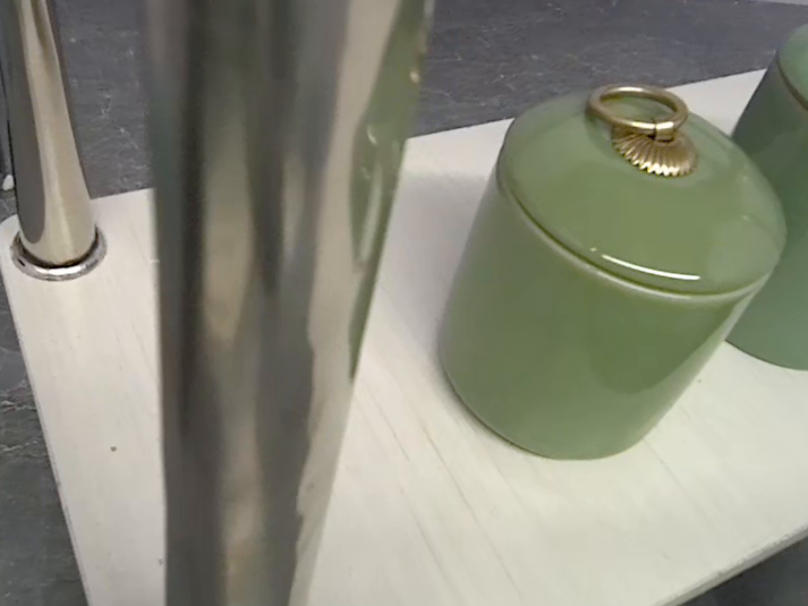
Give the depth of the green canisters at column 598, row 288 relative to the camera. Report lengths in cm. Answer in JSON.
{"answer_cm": 18.2}

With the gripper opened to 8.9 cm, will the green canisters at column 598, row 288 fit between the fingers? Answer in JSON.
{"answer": true}

